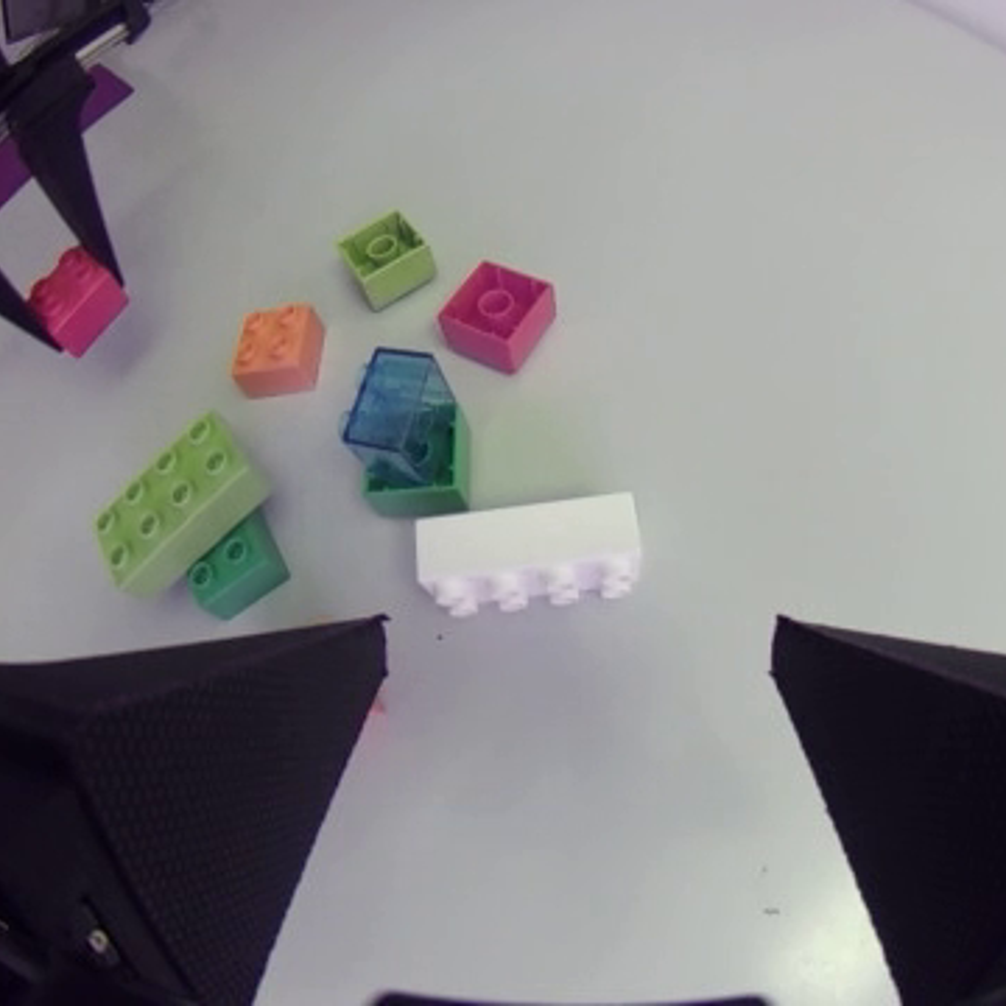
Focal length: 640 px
What would a ruler say the long white brick is, lengthwise? Write numbers in words. Six centimetres
